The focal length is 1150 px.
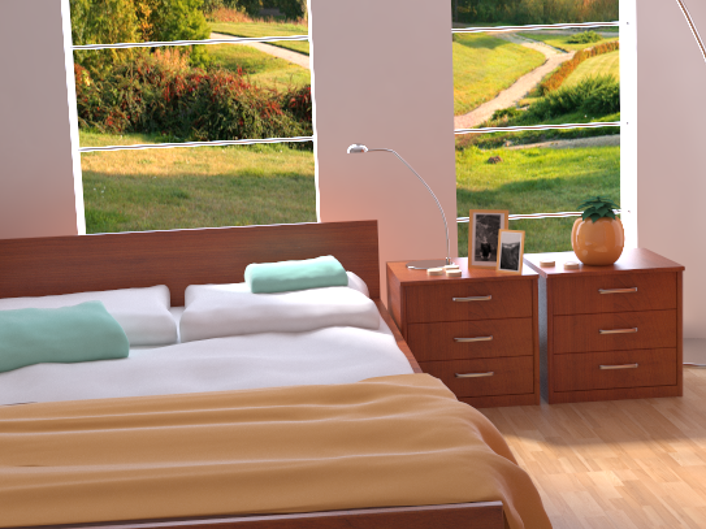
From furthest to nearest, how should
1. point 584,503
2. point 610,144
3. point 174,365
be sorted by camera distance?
point 610,144 > point 174,365 > point 584,503

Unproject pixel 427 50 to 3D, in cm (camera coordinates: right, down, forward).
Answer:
(27, -78, 420)

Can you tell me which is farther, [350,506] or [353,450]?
[353,450]

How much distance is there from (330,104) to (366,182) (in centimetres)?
32

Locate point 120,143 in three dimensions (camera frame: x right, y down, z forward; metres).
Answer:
(-1.26, -0.65, 6.17)

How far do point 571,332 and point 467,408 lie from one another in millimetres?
1187

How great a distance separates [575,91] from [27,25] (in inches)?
123

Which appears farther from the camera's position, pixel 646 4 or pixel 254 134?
pixel 254 134

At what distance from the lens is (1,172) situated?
13.6ft

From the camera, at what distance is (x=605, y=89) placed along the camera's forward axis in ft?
20.0

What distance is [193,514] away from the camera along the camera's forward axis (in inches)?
84.0

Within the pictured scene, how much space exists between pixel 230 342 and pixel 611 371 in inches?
49.0

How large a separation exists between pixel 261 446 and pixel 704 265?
8.37 feet

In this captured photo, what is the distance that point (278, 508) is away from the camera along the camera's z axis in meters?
2.15

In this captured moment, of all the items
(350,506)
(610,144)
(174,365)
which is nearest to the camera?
(350,506)

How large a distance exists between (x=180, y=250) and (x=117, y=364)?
901 mm

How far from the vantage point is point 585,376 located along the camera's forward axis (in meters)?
3.73

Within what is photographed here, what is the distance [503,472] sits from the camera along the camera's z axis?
233 cm

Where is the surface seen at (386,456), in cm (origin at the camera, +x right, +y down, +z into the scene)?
(7, 38, 231)

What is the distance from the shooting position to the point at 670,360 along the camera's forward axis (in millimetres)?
3751

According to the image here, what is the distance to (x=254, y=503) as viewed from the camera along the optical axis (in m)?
2.16

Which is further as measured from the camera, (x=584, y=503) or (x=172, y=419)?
(x=584, y=503)

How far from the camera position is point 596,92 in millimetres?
6117
